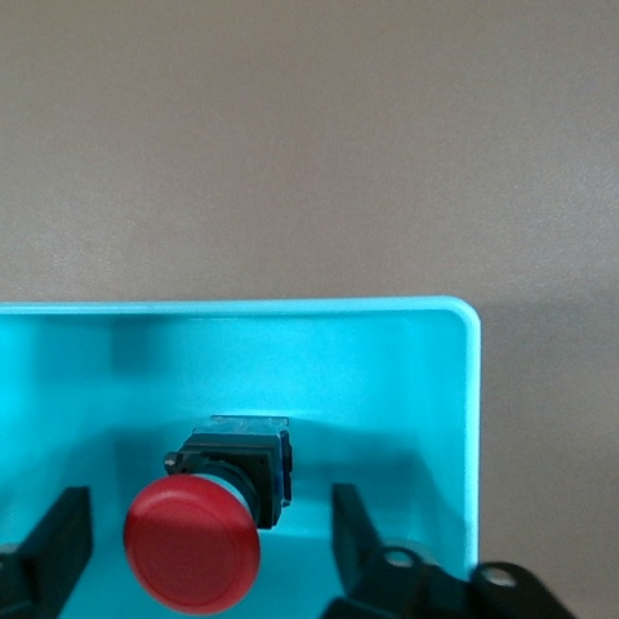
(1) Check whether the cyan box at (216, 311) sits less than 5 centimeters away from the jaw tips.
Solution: no
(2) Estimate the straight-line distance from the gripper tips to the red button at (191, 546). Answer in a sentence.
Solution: The separation between the fingertips and the red button at (191, 546) measures 0.036 meters.
